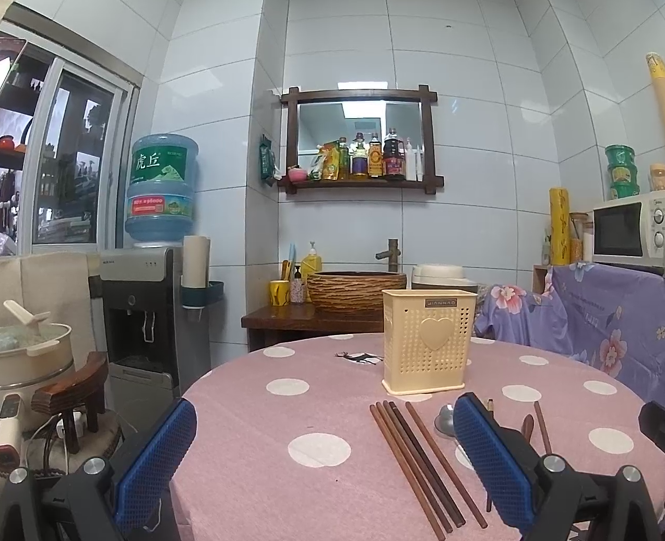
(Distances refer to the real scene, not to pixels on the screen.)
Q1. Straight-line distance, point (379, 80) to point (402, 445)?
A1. Around 165.8 centimeters.

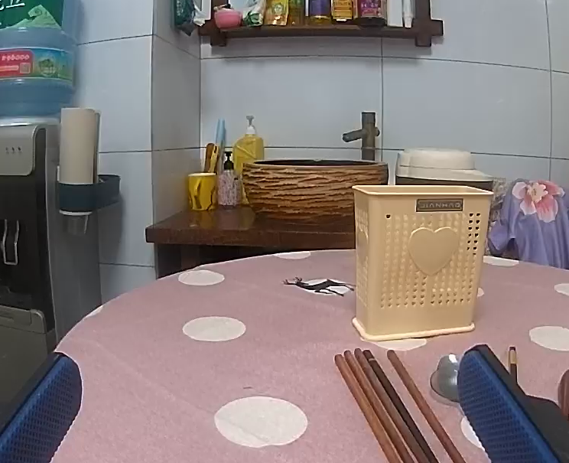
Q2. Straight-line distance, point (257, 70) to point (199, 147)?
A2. Around 31.3 centimeters.

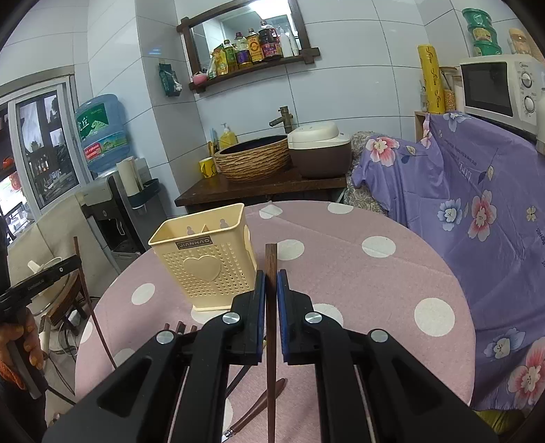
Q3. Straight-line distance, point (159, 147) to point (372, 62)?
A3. Around 120.1 centimeters.

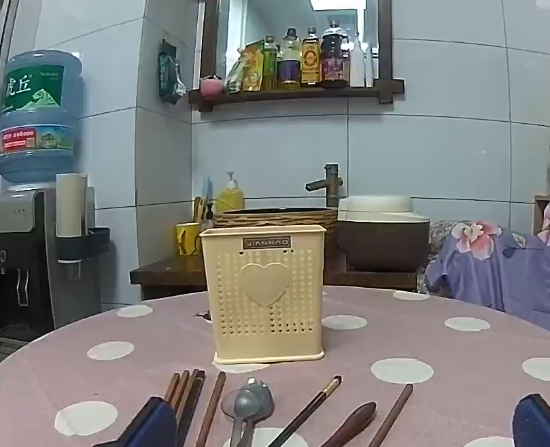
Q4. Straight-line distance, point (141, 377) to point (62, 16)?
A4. Around 137.6 centimeters.

